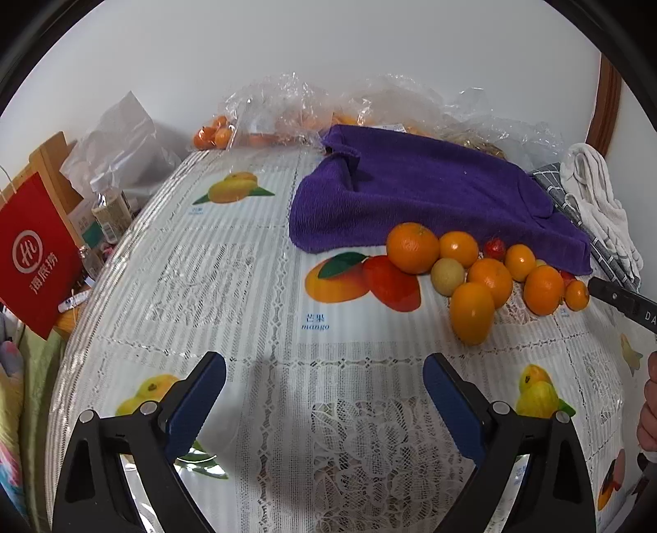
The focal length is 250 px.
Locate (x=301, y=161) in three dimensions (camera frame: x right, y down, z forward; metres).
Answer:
(-0.029, -0.157, 0.293)

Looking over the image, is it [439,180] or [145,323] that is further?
[439,180]

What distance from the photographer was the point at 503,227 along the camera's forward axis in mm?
183

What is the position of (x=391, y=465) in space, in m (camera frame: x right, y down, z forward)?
(0.034, 0.091, 0.100)

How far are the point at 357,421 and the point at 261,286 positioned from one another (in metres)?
0.11

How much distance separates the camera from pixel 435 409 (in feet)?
0.39

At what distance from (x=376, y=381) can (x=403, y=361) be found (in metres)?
0.02

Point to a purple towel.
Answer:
(427, 197)

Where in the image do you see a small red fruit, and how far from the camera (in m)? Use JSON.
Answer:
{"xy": [494, 248], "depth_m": 0.185}

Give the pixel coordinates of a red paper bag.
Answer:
[33, 258]

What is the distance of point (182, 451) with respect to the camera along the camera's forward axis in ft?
0.19

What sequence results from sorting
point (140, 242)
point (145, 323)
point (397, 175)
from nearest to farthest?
point (145, 323) < point (140, 242) < point (397, 175)

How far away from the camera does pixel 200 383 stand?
8.2cm

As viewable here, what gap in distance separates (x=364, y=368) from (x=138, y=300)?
0.17 meters

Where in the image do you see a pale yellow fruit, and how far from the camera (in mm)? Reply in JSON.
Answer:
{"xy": [448, 271], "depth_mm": 159}

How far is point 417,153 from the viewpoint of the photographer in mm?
316

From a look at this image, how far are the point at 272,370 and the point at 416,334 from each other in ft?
0.30

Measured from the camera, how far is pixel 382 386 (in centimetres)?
13.0

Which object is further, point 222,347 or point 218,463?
point 222,347

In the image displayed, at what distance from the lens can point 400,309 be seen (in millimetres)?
162

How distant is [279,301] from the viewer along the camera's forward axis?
16.2 cm
